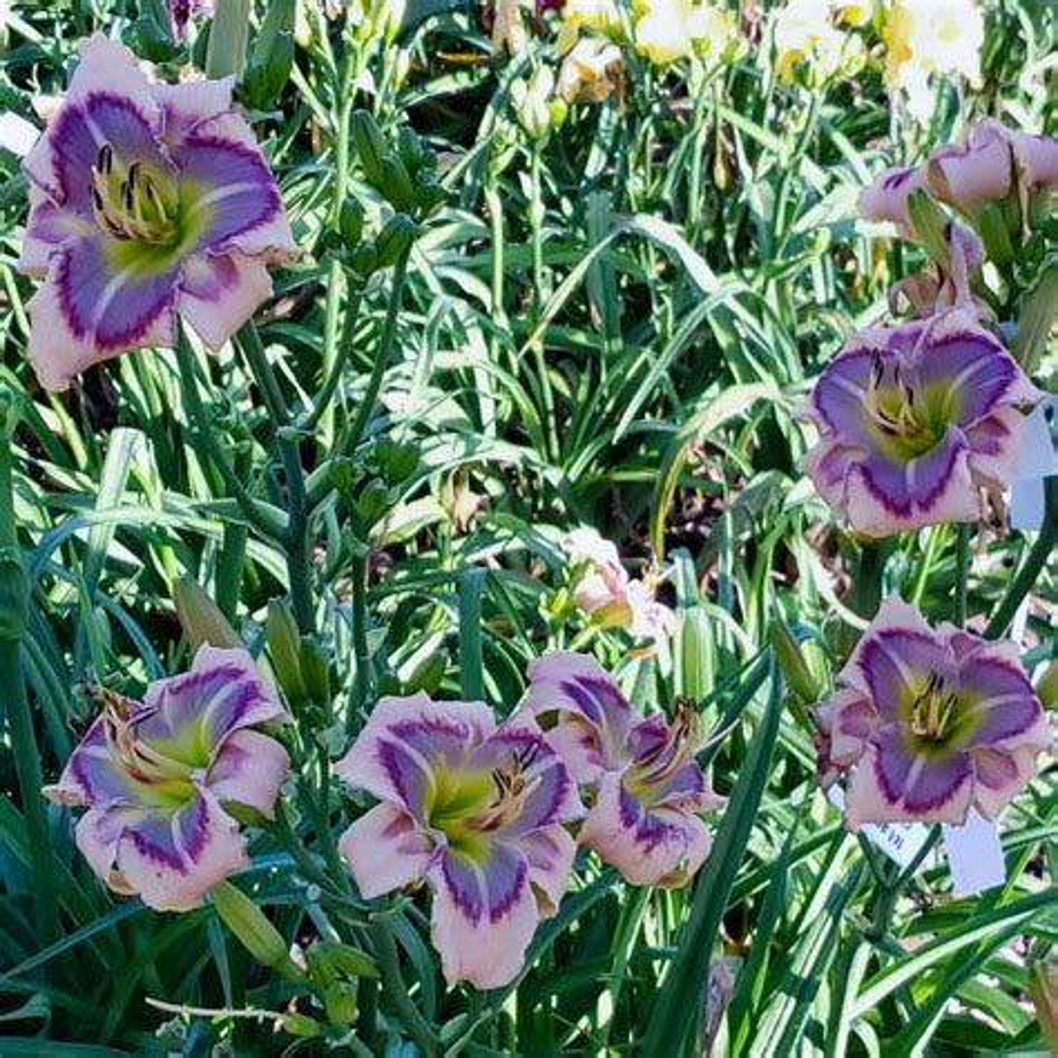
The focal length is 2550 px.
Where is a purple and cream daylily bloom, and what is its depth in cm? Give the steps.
Position in the image: (146, 215)
Edge pixels: (61, 389), (172, 85)
Span in the image = sqrt((172 - 61)^2 + (389 - 85)^2) = 324 px
Actual span ≈ 14.8 cm
Distance = focal length * actual span / span in the image = 2550 * 14.8 / 324 = 116.5 cm
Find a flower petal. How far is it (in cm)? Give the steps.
Position in the image: (97, 123)
Edge pixels: (54, 199), (135, 56)
Span in the image = sqrt((135 - 54)^2 + (199 - 56)^2) = 164 px
Actual span ≈ 7.5 cm
Distance = focal length * actual span / span in the image = 2550 * 7.5 / 164 = 116.6 cm
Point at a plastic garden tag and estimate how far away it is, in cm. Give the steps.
Position in the image: (889, 833)
Edge pixels: (826, 795), (918, 851)
Span in the image = sqrt((918 - 826)^2 + (851 - 795)^2) = 108 px
Actual span ≈ 5.7 cm
Distance = focal length * actual span / span in the image = 2550 * 5.7 / 108 = 134.6 cm
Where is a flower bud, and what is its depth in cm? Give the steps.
Position in the image: (253, 929)
Edge pixels: (217, 887), (295, 976)
Span in the image = sqrt((295 - 217)^2 + (976 - 887)^2) = 118 px
Actual span ≈ 5.6 cm
Distance = focal length * actual span / span in the image = 2550 * 5.6 / 118 = 121.0 cm
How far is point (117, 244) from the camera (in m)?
1.18
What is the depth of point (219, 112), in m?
1.16
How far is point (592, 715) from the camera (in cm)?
121.8
